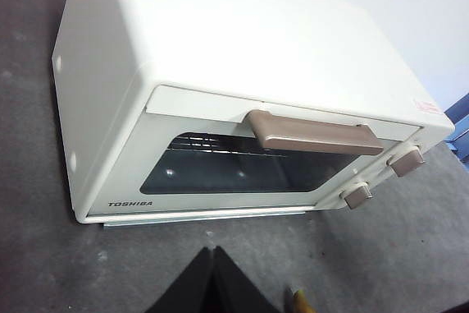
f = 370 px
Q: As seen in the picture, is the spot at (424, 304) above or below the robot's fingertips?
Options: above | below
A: below
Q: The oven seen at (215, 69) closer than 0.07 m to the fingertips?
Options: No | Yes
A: No
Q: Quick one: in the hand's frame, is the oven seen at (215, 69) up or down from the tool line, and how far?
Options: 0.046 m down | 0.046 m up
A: 0.046 m up
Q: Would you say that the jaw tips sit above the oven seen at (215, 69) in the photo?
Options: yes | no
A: no
